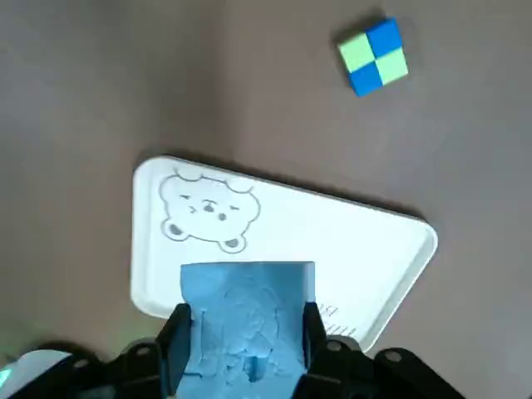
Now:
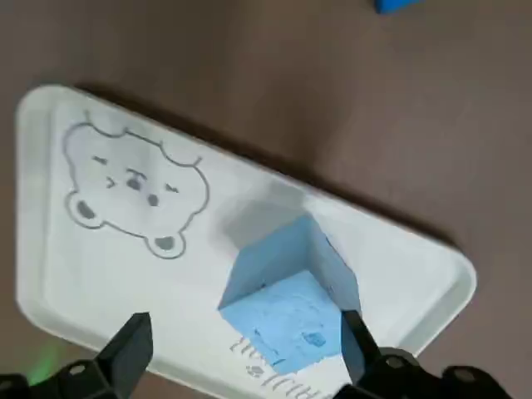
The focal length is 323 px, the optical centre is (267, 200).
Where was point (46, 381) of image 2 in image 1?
on the gripper
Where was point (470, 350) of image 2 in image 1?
[443, 284]
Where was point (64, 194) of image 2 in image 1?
[160, 221]
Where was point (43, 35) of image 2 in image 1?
[145, 126]
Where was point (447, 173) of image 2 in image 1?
[409, 175]
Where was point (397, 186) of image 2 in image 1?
[380, 187]
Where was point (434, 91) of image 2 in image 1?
[394, 130]
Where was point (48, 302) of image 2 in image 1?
[150, 295]
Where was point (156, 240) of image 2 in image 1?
[226, 242]
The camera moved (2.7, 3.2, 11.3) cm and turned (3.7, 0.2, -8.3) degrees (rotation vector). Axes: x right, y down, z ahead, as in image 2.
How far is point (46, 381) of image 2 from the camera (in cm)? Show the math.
Match in image 1: it moves with the camera, so can't triangulate
Estimated depth ≈ 9.8 cm
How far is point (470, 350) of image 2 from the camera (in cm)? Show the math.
Match in image 1: (443, 284)
Lens distortion: small
With the camera's turn undone = (443, 284) rotated by (-3.7, -0.2, 8.3) degrees = (430, 332)
Disparity in x = 430 − 470 = -40 px
Pixels from centre = 430 − 267 = 163 px
Depth = (focal length × move right − pixels from centre × move ahead) / disparity = (323 × 2.7 − 163 × 11.3) / (-40) = (872.1 − 1841.9) / (-40) = -969.8 / (-40) = 24.2 cm
